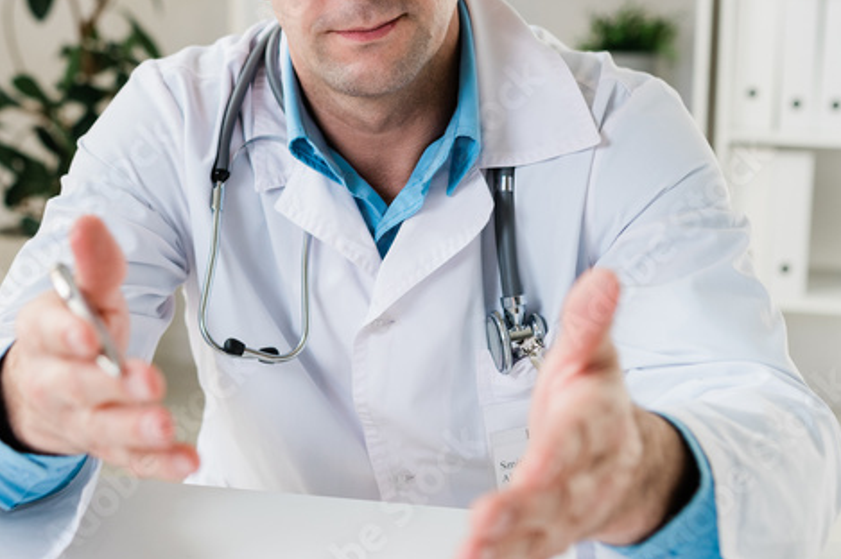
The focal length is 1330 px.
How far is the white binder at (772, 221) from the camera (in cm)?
291.6
